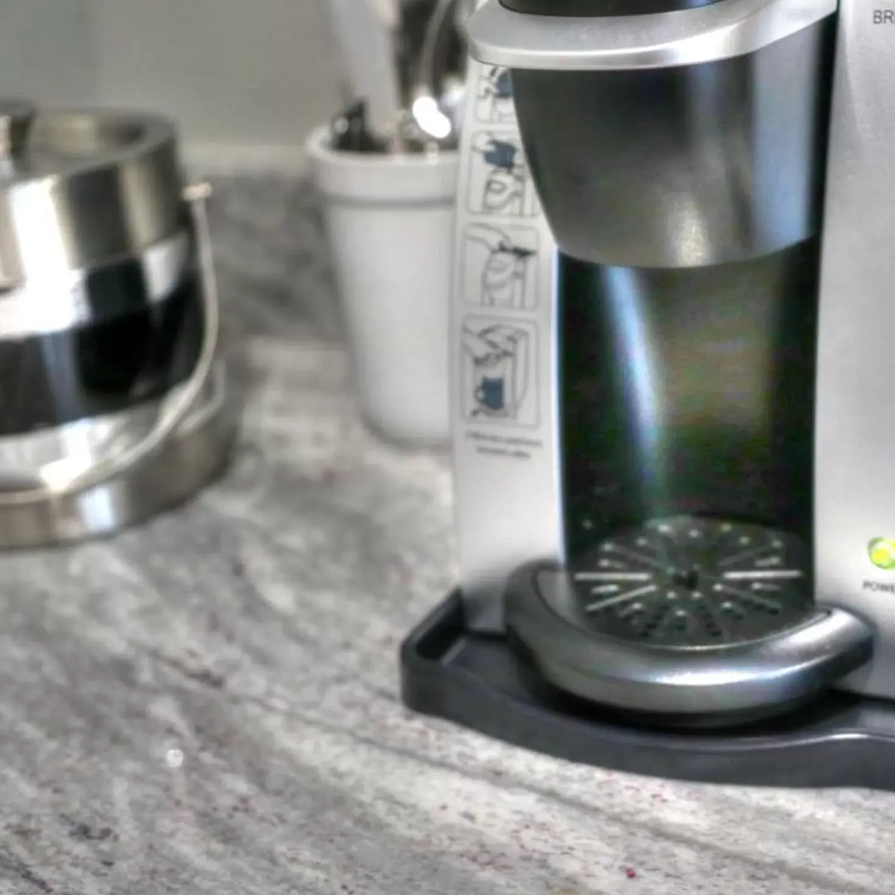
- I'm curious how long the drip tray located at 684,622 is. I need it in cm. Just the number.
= 11.1
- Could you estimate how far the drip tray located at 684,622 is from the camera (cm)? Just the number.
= 68.3
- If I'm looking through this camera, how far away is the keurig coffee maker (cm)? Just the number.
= 63.6
